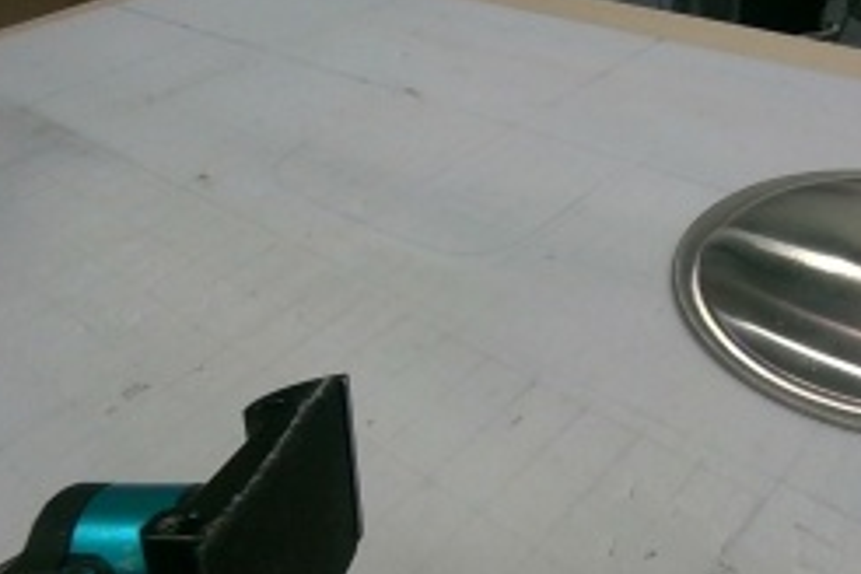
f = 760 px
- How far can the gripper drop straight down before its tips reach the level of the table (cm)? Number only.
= 7.7
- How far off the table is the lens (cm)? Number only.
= 16.1
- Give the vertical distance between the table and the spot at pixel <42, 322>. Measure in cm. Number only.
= 0.0
